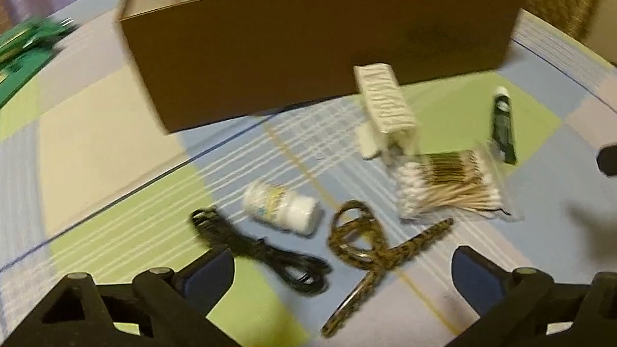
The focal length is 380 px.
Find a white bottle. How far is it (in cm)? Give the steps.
Position in the image: (281, 203)
Endpoints: (244, 192), (318, 222)
Apparent span = sqrt((318 - 244)**2 + (222 - 192)**2) = 80 px
Real span ~ 5.2 cm
Depth = focal length * real span / apparent span = 380 * 5.2 / 80 = 24.7 cm
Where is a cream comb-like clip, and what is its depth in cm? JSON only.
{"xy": [384, 106], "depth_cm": 26.3}
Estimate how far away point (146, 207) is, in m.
0.259
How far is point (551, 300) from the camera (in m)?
0.080
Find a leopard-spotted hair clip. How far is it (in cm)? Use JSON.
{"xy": [376, 251], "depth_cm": 23.2}
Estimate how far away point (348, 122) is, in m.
0.314
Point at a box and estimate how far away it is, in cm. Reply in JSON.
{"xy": [320, 37], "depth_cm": 27.2}
